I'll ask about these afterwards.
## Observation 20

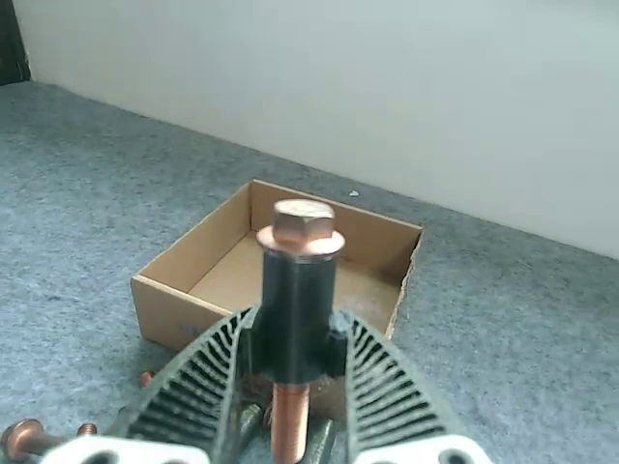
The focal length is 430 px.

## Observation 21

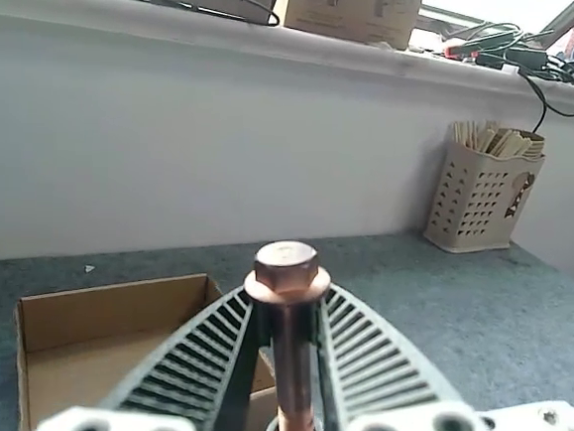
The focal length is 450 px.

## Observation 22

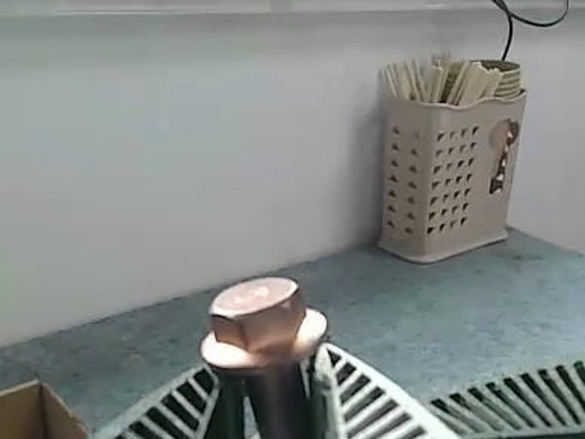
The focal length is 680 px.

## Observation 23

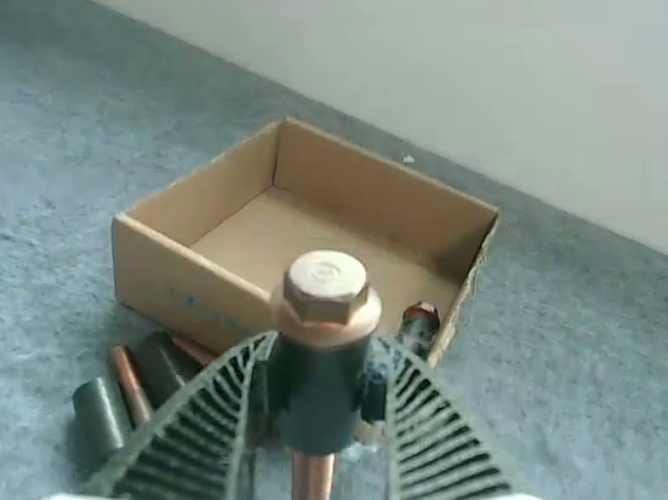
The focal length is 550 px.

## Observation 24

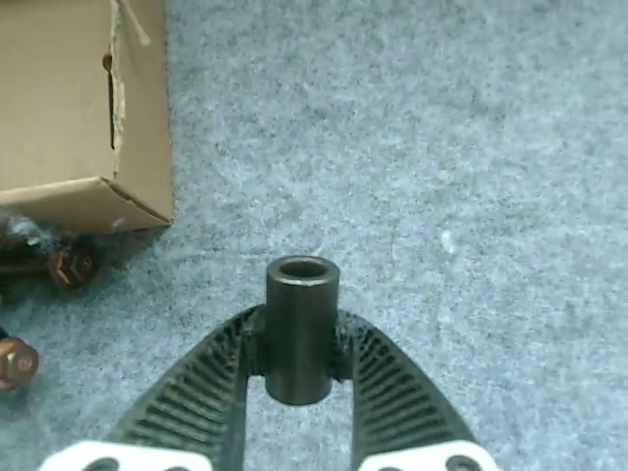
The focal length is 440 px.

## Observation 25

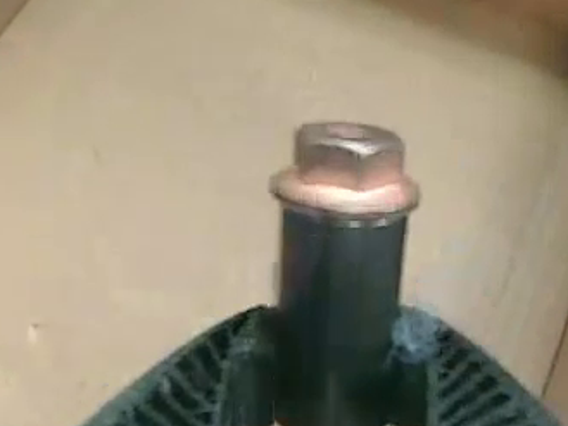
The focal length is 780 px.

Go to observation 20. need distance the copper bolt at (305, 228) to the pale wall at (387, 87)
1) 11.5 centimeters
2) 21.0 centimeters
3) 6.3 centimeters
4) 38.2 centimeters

4) 38.2 centimeters

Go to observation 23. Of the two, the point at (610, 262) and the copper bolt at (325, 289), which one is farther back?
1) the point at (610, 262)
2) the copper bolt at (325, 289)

1) the point at (610, 262)

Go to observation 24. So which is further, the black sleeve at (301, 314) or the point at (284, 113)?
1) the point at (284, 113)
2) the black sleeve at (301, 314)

1) the point at (284, 113)

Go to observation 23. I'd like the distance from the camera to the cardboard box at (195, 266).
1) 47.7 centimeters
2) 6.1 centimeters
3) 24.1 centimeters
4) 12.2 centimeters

3) 24.1 centimeters

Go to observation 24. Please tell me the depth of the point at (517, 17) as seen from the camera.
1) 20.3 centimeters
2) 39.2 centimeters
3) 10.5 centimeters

1) 20.3 centimeters

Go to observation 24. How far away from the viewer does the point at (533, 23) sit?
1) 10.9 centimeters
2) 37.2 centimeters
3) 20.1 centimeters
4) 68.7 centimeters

3) 20.1 centimeters

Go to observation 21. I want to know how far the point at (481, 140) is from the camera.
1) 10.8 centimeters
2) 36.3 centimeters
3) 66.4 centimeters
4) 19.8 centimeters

3) 66.4 centimeters

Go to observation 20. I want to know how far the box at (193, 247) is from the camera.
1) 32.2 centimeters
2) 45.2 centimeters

1) 32.2 centimeters

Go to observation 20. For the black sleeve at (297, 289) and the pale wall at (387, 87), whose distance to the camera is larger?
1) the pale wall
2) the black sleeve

1) the pale wall

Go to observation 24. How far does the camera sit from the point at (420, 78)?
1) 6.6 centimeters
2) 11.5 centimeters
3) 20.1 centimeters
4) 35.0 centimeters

3) 20.1 centimeters

